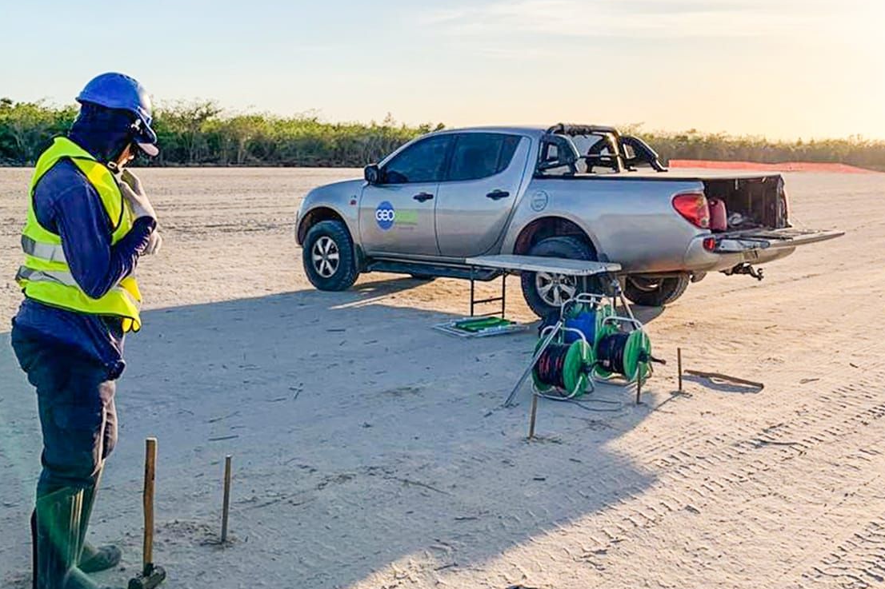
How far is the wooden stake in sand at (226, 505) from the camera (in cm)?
487.1
